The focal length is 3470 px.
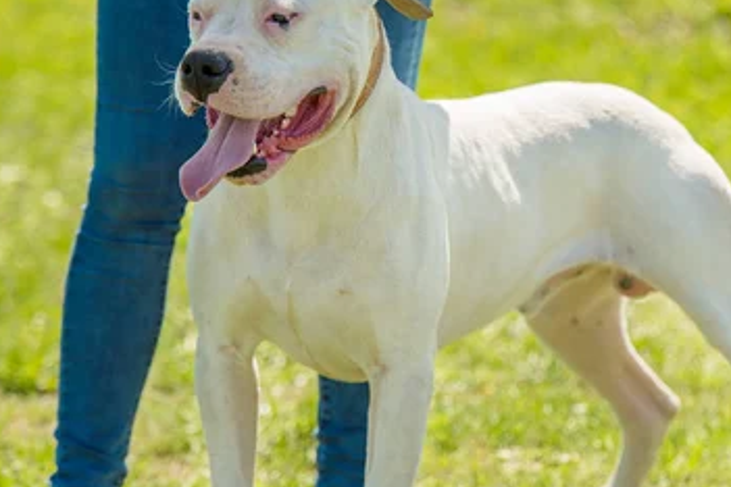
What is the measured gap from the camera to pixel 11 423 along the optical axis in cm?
1098

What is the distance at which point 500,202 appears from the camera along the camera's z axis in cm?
807

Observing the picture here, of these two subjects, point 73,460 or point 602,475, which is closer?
point 73,460

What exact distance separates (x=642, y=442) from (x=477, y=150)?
5.68 ft

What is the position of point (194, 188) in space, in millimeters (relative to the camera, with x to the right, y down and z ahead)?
(-323, -104, 6573)

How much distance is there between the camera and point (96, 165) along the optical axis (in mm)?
8105

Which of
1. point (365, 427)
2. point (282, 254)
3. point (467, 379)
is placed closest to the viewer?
point (282, 254)

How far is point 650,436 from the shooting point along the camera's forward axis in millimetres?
9556

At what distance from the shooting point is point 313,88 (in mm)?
6716

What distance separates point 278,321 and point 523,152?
42.9 inches

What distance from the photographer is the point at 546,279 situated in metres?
8.53

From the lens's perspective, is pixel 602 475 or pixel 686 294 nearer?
pixel 686 294

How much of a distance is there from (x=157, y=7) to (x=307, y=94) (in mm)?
1220

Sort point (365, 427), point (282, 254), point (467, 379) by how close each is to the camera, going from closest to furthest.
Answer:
point (282, 254) < point (365, 427) < point (467, 379)

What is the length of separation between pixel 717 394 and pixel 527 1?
26.5 feet

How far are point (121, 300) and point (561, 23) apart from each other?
10602 millimetres

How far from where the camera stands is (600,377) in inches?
376

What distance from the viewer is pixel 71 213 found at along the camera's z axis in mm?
14816

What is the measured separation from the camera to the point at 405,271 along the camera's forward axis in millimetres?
7261

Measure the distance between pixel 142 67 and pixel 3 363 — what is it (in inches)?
153

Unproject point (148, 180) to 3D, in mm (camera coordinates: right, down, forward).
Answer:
(-499, -146, 8005)

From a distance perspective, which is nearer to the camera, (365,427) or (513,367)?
(365,427)

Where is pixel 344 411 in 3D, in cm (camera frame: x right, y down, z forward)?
(-5, 43, 881)
